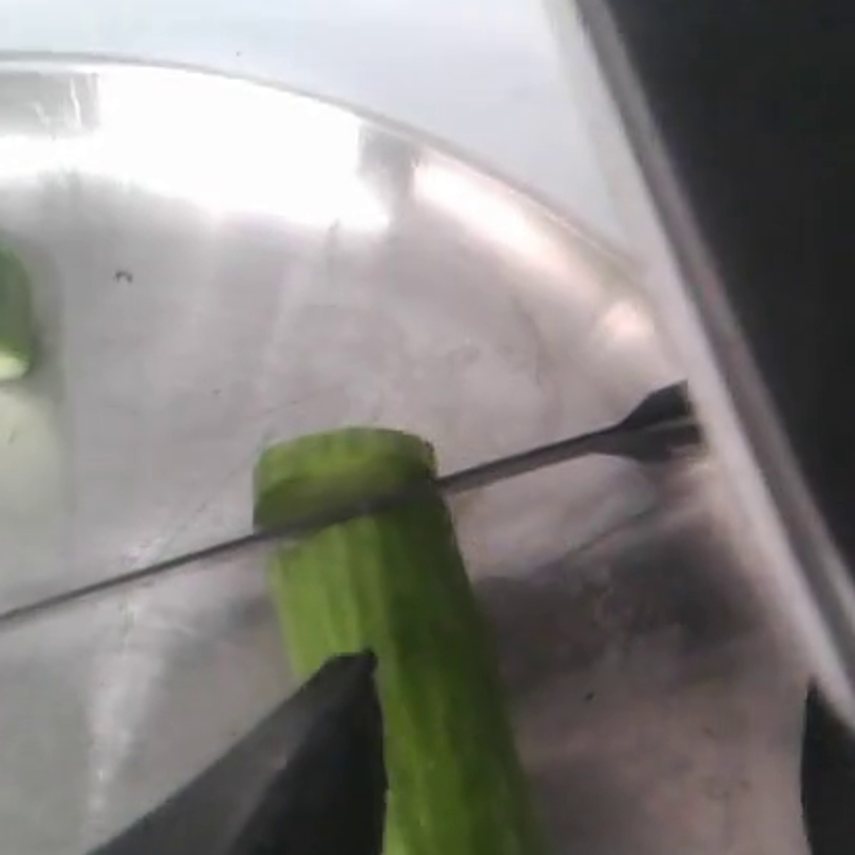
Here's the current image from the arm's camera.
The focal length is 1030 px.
Operator: to reach the steel plate at <170, 233> the gripper should move how much each direction in its frame
Answer in cm. Answer in JSON. Count right and down and forward as positive.
Robot: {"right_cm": -7.5, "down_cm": -4.4, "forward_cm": 8.6}
Operator: Along the line the hand is pointing, how far ahead of the fingertips does the green vegetable at <408, 690> lie (cm)? Answer in JSON.
Robot: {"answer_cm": 0.9}
Operator: Which way is the green vegetable at <408, 690>, left or right of the gripper jaws? Answer in JSON.
Robot: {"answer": "left"}
